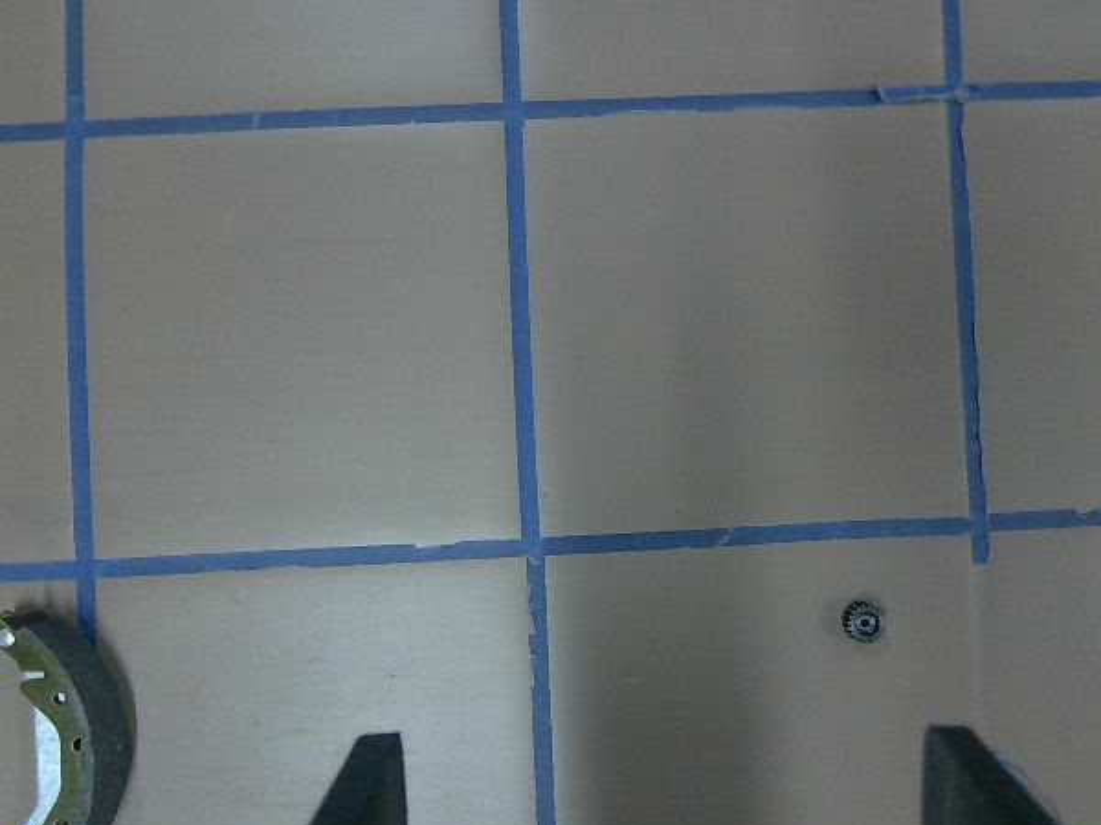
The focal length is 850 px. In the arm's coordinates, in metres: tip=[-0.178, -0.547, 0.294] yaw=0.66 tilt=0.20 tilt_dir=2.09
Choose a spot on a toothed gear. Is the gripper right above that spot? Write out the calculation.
Toothed gear: pixel (863, 622)
Where the gripper would land: (605, 595)
Error right in the picture ≈ 0.138 m
Error up in the picture ≈ -0.017 m
Picture right, in the arm's axes = (cos(yaw), sin(yaw)) = (cos(0.66), sin(0.66)) = (0.790, 0.613)
Picture up, in the arm's axes = (-sin(yaw), cos(yaw)) = (-0.613, 0.790)
Move = error right * picture right + error up * picture up = 0.138 * (0.790, 0.613) + (-0.017) * (-0.613, 0.790) = (0.119, 0.071) m
New position = tip + move = (-0.178, -0.547) + (0.119, 0.071) = (-0.059, -0.476) m
Distance to move = sqrt(0.119^2 + 0.071^2) = 0.139 m
Lined up (within 0.02 m)? 0.139 >= 0.02, so no
